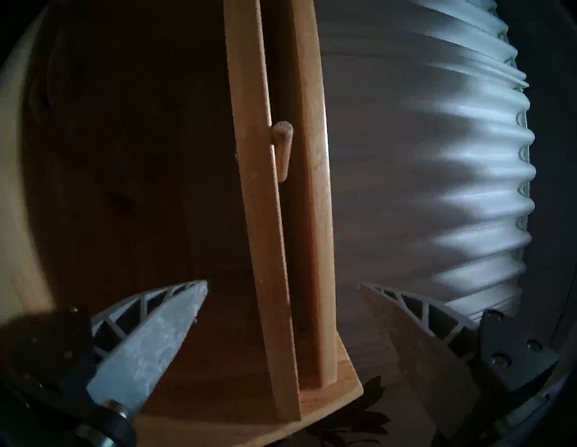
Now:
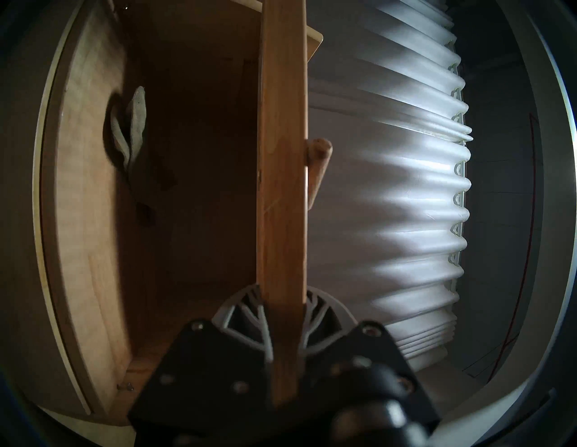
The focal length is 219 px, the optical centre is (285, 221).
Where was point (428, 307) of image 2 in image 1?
[494, 280]
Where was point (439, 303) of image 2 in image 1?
[505, 275]
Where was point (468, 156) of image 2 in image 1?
[528, 105]
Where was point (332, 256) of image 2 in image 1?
[384, 228]
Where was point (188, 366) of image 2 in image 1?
on the gripper
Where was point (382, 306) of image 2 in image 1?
[444, 282]
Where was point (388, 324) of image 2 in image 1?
[451, 300]
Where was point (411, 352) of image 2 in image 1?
hidden
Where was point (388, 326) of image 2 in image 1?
[451, 303]
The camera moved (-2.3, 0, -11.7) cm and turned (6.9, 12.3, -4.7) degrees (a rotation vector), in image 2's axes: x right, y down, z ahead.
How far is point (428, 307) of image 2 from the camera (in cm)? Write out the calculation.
Same point in image 1: (494, 280)
Lens distortion: too large to triangulate
Estimated depth: about 156.0 cm
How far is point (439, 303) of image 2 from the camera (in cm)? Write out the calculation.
Same point in image 1: (505, 275)
Lens distortion: too large to triangulate
Estimated depth: about 159.1 cm
